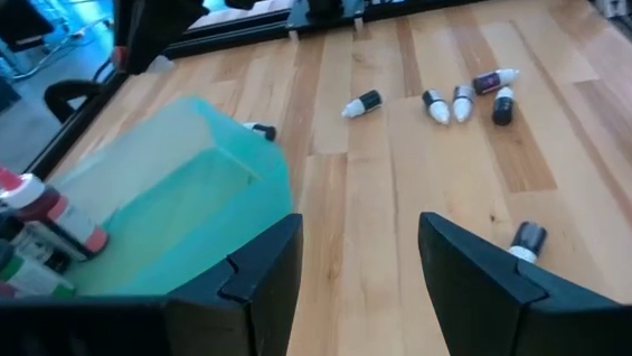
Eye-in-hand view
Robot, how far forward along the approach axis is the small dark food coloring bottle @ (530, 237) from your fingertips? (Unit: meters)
0.124
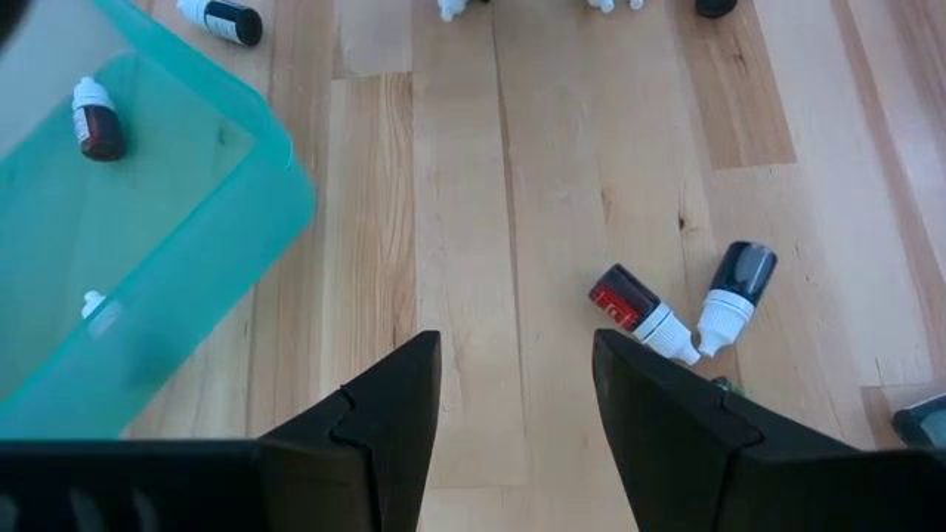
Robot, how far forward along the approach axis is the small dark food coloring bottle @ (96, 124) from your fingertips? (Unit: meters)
0.154
